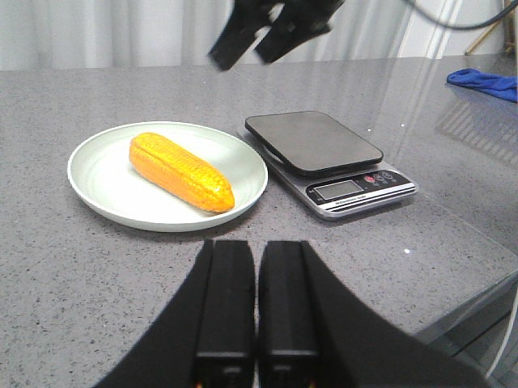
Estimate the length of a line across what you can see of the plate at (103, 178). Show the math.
True size ≈ 18.8 cm
Edges: (68, 176), (267, 176)
Size in the image = 267 - 68 = 199 px
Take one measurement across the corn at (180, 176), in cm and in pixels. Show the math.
True size ≈ 4.4 cm
Edges: (171, 192), (194, 154)
Size in the image = √((194 - 171)² + (192 - 154)²) = 44 px
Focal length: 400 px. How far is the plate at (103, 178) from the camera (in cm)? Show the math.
Depth = focal length × true size / size in the image = 400 × 18.8 / 199 = 37.8 cm
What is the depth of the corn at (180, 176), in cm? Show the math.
Depth = focal length × true size / size in the image = 400 × 4.4 / 44 = 40.0 cm
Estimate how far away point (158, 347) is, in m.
0.070
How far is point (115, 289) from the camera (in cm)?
29.6
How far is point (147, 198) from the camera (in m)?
0.388
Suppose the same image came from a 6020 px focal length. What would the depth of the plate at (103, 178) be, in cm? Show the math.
Depth = focal length × true size / size in the image = 6020 × 18.8 / 199 = 568.7 cm
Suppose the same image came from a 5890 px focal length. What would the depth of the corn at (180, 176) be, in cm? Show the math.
Depth = focal length × true size / size in the image = 5890 × 4.4 / 44 = 589.0 cm
